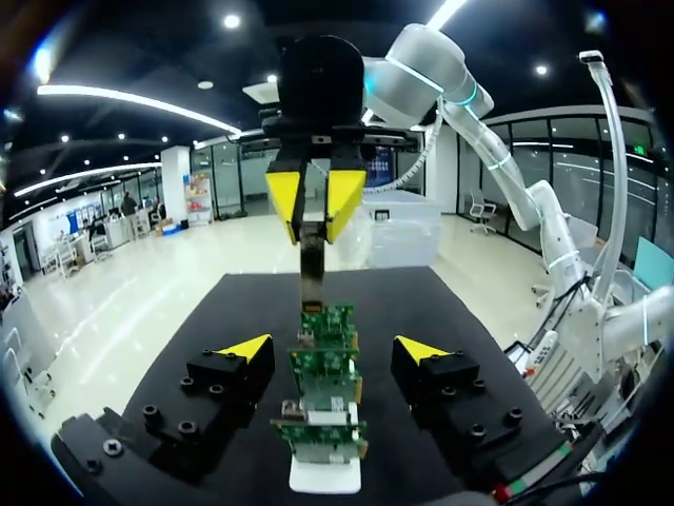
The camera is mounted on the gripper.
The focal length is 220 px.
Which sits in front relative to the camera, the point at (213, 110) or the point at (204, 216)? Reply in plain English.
Between the point at (213, 110) and the point at (204, 216), the one more in the foreground is the point at (213, 110).
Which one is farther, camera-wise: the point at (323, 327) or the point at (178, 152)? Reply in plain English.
Depth comparison of the point at (323, 327) and the point at (178, 152): the farther is the point at (178, 152).
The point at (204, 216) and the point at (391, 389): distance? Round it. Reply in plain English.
The segment joining the point at (204, 216) and the point at (391, 389) has a length of 6.2 m.
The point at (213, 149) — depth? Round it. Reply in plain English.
Relative to the camera, the point at (213, 149) sits at a depth of 4.8 m.
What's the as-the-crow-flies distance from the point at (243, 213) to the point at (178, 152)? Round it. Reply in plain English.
The point at (243, 213) and the point at (178, 152) sit about 2.8 m from each other.
